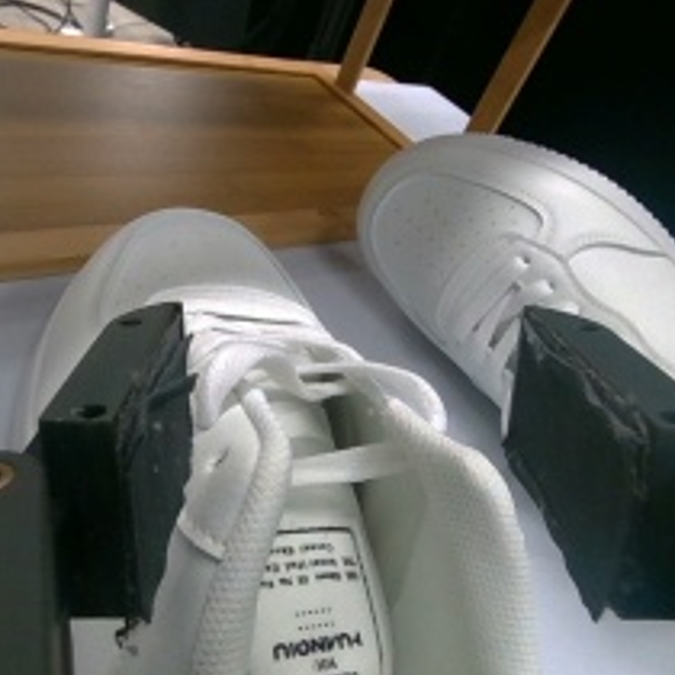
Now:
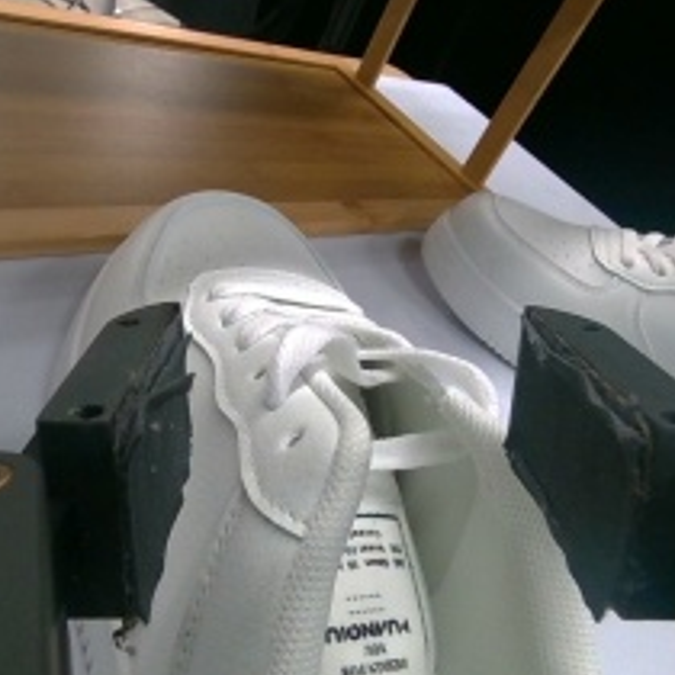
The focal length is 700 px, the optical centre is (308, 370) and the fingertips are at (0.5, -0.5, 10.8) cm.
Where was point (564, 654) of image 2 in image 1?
[505, 664]
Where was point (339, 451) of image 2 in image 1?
[256, 471]
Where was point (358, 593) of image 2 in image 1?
[307, 608]
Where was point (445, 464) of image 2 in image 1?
[395, 476]
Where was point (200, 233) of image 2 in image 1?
[160, 251]
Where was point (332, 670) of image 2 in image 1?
out of view
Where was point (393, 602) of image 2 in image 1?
[345, 616]
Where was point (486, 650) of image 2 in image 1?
[436, 662]
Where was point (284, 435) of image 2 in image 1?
[211, 456]
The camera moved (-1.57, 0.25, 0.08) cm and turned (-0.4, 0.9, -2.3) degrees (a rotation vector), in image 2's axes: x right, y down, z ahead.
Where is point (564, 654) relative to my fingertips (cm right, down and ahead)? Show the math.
Match in image 1: (505, 664)
Lens distortion: small
Corrected for the turn = (505, 664) rotated by (0.4, -0.9, 2.3) degrees = (481, 664)
Parallax in x = 481 - 564 = -83 px
Pixels from centre = 481 - 308 = 173 px
Depth = (focal length * move right - pixels from centre * move ahead) / parallax = (700 * (-1.57) - 173 * 0.08) / (-83) = (-1099 - 13.84) / (-83) = -1112.84 / (-83) = 13.4 cm
Right of the camera = (x - centre x) * depth / focal length = (564 - 308) * 13.4 / 700 = 4.9 cm
Down from the camera = (y - centre y) * depth / focal length = (654 - 370) * 13.4 / 700 = 5.4 cm
From the fingertips = (right, down, depth) - fingertips = (4.9, 5.4, 13.4) - (0.5, -0.5, 10.8) = (4.4, 5.9, 2.6) cm
Would closing now pinch that exact spot? no
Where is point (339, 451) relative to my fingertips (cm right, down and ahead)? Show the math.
Match in image 1: (256, 471)
Lens distortion: small
Corrected for the turn = (256, 471) rotated by (0.4, -0.9, 2.3) degrees = (241, 464)
Parallax in x = 241 - 339 = -98 px
Pixels from centre = 241 - 308 = -67 px
Depth = (focal length * move right - pixels from centre * move ahead) / parallax = (700 * (-1.57) - (-67) * 0.08) / (-98) = (-1099 - (-5.36)) / (-98) = -1093.64 / (-98) = 11.2 cm
Right of the camera = (x - centre x) * depth / focal length = (339 - 308) * 11.2 / 700 = 0.5 cm
Down from the camera = (y - centre y) * depth / focal length = (451 - 370) * 11.2 / 700 = 1.3 cm
From the fingertips = (right, down, depth) - fingertips = (0.5, 1.3, 11.2) - (0.5, -0.5, 10.8) = (0.0, 1.8, 0.4) cm
Would closing now pinch that exact spot? maybe
